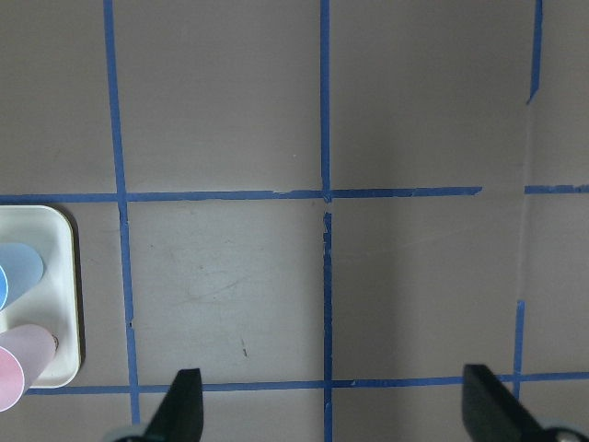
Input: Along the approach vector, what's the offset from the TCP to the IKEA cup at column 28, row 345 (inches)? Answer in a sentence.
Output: The forward distance from the fingertips along the approach axis to the IKEA cup at column 28, row 345 is 11.5 inches.
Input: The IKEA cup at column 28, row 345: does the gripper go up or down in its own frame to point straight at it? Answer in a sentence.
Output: To aim directly at the IKEA cup at column 28, row 345, the end effector must shift, in its own frame, down.
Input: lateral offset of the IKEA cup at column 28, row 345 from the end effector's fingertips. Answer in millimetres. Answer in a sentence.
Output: For the fingers to line up with the IKEA cup at column 28, row 345, the hand should shift 309 millimetres to the left.
